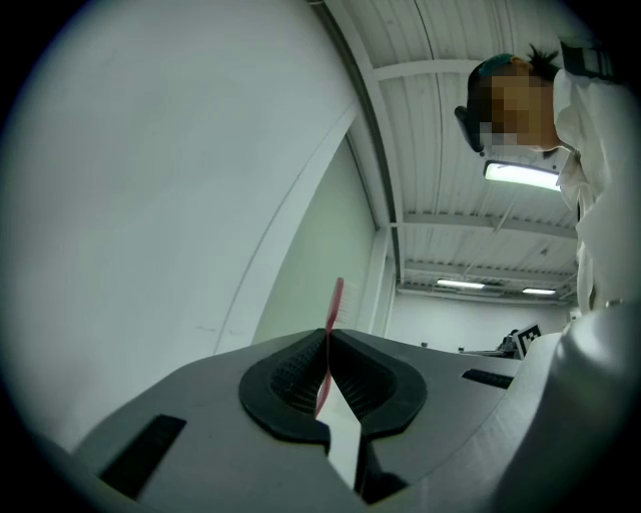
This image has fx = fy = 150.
- more remote of the surface at 281,191 and the surface at 369,182: surface at 369,182
- estimated depth of the surface at 315,143 (cm): 52.5
- d(the surface at 369,182, the surface at 250,263) (cm): 160.9
- camera proximity the surface at 437,330 vs the surface at 250,263: surface at 250,263
- Euclidean the surface at 437,330–the surface at 184,299 (cm): 491.8
- real distance the surface at 315,143 to the surface at 254,157 (cm): 32.1
- the surface at 184,299 depth estimate (cm): 22.3
